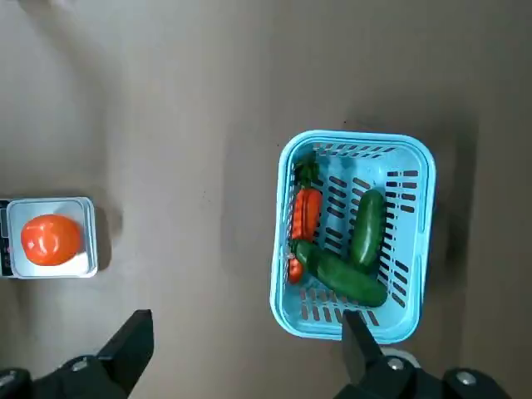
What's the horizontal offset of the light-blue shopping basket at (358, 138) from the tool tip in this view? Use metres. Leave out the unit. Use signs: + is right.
+0.125
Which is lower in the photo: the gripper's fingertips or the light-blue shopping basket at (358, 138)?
The gripper's fingertips.
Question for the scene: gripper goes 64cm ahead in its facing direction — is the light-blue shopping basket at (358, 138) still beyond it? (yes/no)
No.
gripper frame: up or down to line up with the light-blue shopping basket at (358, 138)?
up
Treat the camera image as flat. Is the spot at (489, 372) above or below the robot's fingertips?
Below.
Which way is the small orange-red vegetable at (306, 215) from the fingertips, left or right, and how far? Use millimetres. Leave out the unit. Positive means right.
+72
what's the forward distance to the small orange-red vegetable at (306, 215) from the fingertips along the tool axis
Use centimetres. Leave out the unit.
37.7
